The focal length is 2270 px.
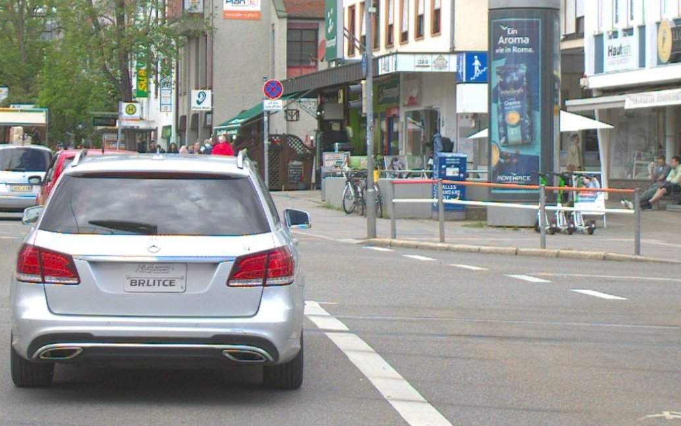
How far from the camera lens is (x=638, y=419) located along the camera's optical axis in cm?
1356

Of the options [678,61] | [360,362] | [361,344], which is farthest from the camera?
[678,61]

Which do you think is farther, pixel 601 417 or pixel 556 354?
pixel 556 354

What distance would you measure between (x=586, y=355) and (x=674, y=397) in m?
2.51

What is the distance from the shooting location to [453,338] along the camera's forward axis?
18.3 meters

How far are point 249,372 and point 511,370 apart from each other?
3619 mm

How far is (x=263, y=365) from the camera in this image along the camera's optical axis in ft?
42.5

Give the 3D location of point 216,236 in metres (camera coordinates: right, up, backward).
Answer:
(-0.71, -0.14, -12.91)

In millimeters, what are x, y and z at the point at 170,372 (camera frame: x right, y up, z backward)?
(-963, -896, -12852)

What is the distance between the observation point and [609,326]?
19.8 m

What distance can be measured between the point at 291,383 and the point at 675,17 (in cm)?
4159

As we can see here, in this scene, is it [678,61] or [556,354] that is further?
[678,61]

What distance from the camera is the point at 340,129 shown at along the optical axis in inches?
3146

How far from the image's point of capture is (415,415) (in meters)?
13.6

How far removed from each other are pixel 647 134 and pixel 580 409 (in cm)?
4573

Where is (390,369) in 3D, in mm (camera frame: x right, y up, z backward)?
(352, -1094, -16064)

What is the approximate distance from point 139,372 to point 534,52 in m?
32.8

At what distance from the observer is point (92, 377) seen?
42.6ft

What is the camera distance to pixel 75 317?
12.9m

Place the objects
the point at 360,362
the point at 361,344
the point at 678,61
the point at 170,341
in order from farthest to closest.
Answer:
the point at 678,61 > the point at 361,344 > the point at 360,362 > the point at 170,341

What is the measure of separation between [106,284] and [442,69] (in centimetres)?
4650

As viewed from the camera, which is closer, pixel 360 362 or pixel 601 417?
pixel 601 417

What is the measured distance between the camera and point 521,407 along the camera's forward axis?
1402 centimetres
